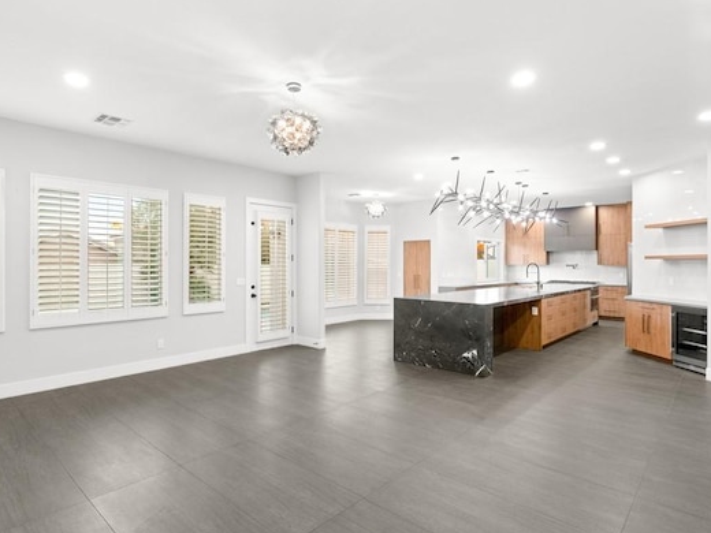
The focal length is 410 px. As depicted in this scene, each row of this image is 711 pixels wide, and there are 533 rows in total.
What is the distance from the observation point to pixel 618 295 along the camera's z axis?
36.0ft

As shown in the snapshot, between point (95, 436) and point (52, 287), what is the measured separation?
213 centimetres

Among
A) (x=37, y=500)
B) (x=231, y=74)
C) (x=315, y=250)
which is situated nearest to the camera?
(x=37, y=500)

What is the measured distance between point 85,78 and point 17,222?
6.58 feet

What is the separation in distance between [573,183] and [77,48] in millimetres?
8282

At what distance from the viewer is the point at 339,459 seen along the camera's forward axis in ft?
9.85

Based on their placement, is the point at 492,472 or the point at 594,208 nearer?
the point at 492,472

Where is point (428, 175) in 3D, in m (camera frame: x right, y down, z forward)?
(1.28, -1.63, 7.48)

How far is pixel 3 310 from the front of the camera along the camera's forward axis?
4093 millimetres

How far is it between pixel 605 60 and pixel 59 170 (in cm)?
556

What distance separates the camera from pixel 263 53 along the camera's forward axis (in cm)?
305

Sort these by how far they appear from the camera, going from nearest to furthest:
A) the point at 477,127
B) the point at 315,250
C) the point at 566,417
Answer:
the point at 566,417 → the point at 477,127 → the point at 315,250

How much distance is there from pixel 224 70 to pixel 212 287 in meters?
3.58

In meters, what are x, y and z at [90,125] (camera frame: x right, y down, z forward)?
(-3.04, -1.62, 4.47)

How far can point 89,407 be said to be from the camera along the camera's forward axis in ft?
12.8

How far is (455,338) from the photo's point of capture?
558cm

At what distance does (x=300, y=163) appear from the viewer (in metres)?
6.44

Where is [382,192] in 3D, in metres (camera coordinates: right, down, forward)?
(0.56, -1.66, 9.21)

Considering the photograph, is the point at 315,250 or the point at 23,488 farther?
the point at 315,250

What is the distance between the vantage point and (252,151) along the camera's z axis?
5669mm

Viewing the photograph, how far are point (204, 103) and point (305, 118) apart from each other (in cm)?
132

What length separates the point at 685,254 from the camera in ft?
21.0

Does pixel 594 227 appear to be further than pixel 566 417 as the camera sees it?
Yes
